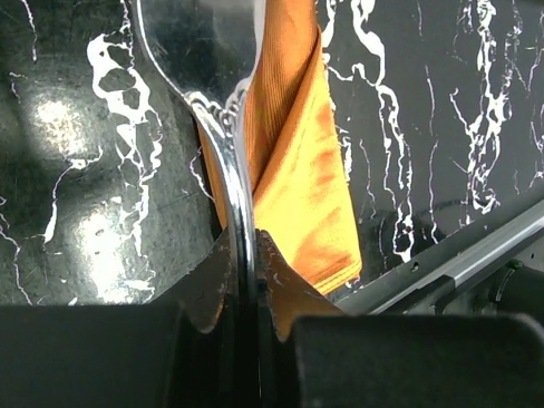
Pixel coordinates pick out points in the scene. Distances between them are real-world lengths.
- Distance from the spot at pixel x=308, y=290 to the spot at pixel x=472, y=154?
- 33.6 centimeters
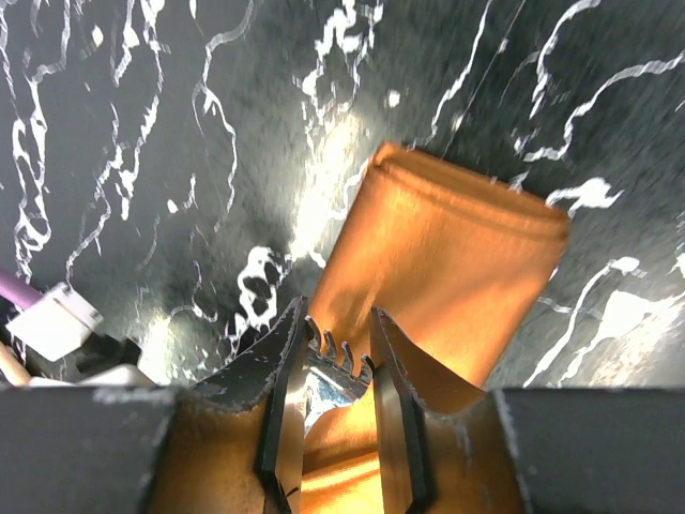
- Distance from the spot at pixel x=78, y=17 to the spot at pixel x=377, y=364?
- 22.6 centimeters
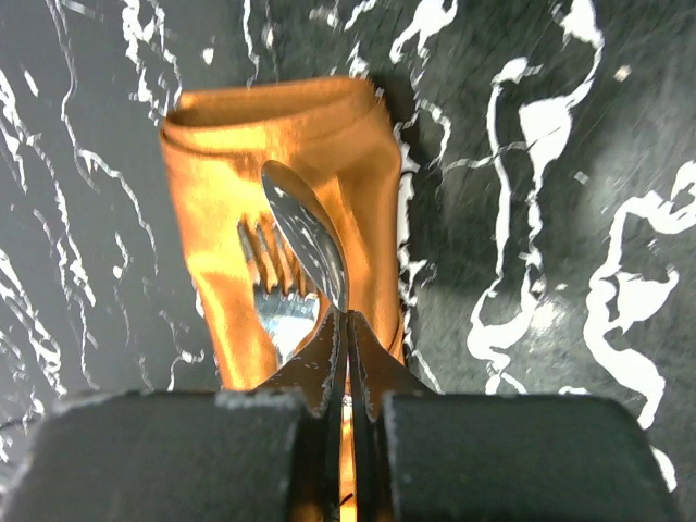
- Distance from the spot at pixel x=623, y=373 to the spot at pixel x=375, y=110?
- 12.2 centimeters
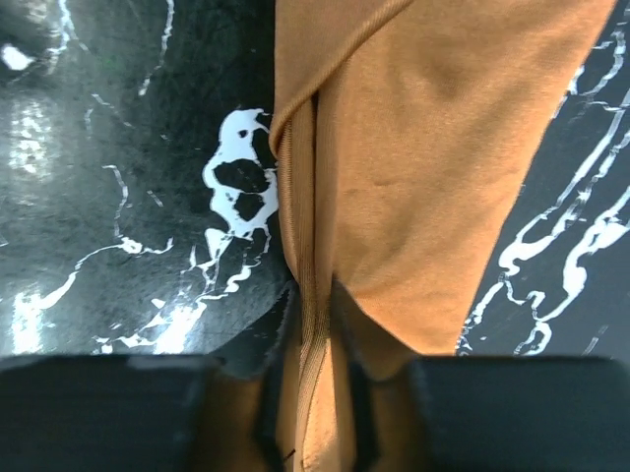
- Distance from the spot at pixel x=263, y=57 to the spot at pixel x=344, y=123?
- 3.0 centimeters
